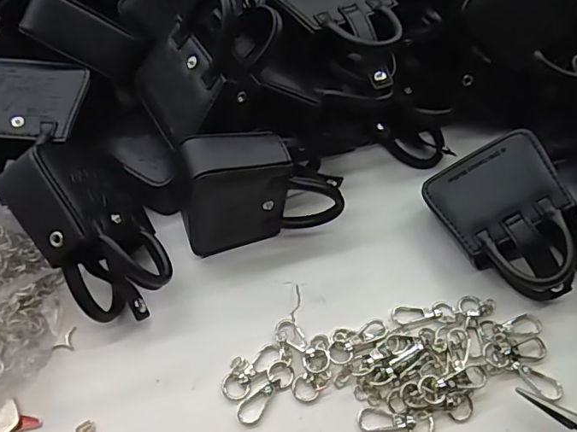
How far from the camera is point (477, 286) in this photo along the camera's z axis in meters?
0.33

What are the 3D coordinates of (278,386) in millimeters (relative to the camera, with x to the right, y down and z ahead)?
(-6, 96, 285)

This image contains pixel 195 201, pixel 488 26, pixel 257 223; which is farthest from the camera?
pixel 488 26

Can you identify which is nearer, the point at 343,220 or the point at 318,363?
the point at 318,363

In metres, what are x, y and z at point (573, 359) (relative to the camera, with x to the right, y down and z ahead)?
(0.166, 0.084, 0.300)

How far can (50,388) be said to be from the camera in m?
0.28

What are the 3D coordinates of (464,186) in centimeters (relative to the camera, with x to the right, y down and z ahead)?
(11.3, -1.9, 32.8)

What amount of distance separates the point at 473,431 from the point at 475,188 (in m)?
0.14

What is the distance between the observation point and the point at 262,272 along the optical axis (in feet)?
1.09

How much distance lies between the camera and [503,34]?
358mm

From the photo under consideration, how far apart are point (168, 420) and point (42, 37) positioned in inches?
9.86

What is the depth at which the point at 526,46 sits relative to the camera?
0.35 metres

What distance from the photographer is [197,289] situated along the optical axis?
32.2cm

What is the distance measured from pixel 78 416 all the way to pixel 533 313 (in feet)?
0.90

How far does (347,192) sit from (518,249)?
12.3 cm

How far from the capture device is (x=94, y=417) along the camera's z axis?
0.893ft

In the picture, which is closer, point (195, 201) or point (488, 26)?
point (195, 201)

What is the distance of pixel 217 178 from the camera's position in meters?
0.29

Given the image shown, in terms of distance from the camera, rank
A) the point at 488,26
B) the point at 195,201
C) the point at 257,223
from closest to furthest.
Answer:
1. the point at 195,201
2. the point at 257,223
3. the point at 488,26

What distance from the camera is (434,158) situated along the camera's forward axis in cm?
39.0

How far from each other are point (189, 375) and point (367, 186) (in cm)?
18.5

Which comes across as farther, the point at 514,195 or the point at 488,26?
the point at 488,26

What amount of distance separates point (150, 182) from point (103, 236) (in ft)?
0.22
